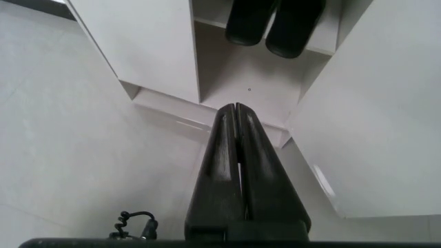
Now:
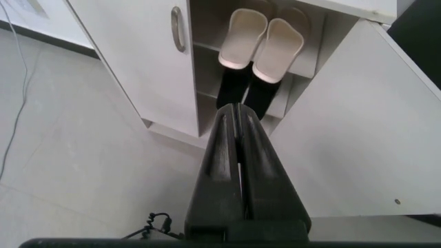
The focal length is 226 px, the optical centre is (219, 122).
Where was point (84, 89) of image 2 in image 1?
[53, 57]
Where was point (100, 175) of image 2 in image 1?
[65, 162]
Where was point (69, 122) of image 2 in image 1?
[31, 95]
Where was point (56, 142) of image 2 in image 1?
[11, 120]
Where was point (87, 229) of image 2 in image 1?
[42, 236]
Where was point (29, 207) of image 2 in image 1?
out of view
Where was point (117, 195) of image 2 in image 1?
[87, 188]
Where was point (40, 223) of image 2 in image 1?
out of view
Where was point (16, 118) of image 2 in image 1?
out of view
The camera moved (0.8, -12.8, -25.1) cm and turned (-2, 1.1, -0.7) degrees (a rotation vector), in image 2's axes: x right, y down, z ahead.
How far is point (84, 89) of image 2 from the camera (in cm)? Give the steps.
In image 1: (53, 57)
Lens distortion: small
With the camera's turn undone = (53, 57) rotated by (2, -1.1, 0.7) degrees = (45, 45)
Parallax in y = 45 - 89 = -44 px
Pixels from centre = 45 - 122 = -77 px
Depth = (focal length × move down - pixels from centre × move ahead) / parallax = (226 × (-12.8) - (-77) × (-25.1)) / (-44) = (-2892.8 - 1932.7) / (-44) = -4825.5 / (-44) = 109.7 cm
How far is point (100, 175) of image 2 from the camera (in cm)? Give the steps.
In image 1: (65, 162)
Lens distortion: small
With the camera's turn undone = (65, 162) rotated by (2, -1.1, 0.7) degrees = (59, 152)
Parallax in x = 59 - 100 = -41 px
Pixels from centre = 59 - 219 = -160 px
Depth = (focal length × move right - pixels from centre × move ahead) / parallax = (226 × 0.8 - (-160) × (-25.1)) / (-41) = (180.8 - 4016) / (-41) = -3835.2 / (-41) = 93.5 cm
